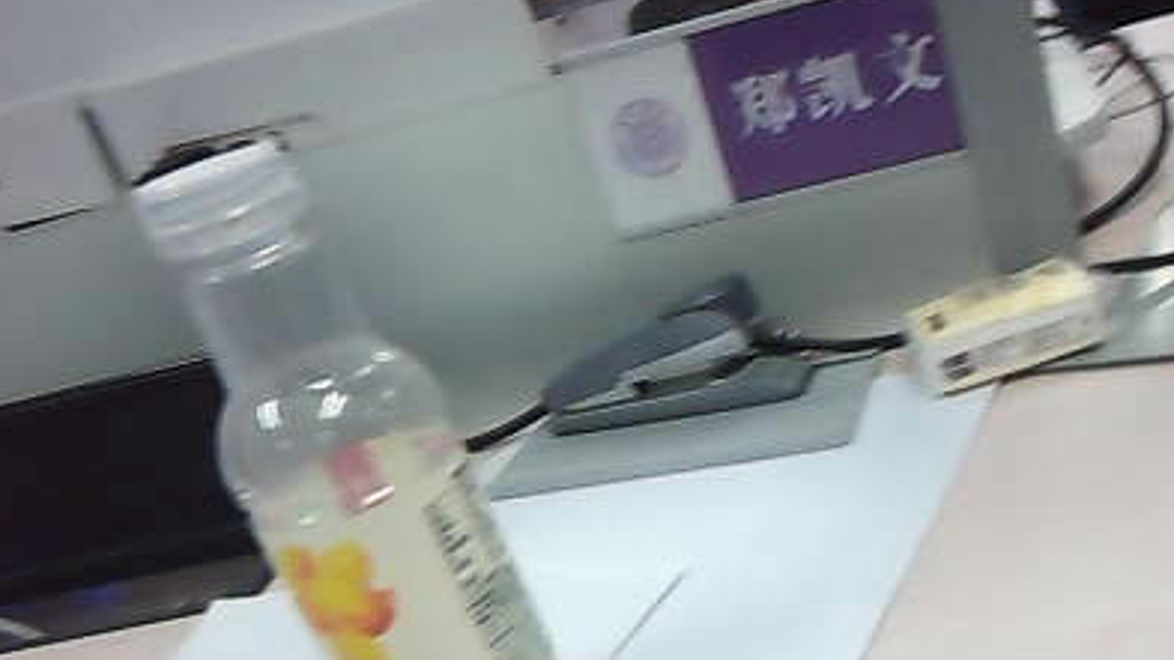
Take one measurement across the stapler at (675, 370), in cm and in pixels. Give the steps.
Physical size ≈ 5.1 cm
Edges: (665, 312), (683, 417)
Size in the image = √((683 - 665)² + (417 - 312)²) = 107 px
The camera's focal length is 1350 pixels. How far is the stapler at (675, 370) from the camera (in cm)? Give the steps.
Depth = focal length · physical size / size in the image = 1350 · 5.1 / 107 = 64.3 cm
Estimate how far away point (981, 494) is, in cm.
50.7
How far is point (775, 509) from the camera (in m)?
0.546
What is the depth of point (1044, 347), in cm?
58.4
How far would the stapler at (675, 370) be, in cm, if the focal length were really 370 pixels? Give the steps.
Depth = focal length · physical size / size in the image = 370 · 5.1 / 107 = 17.6 cm
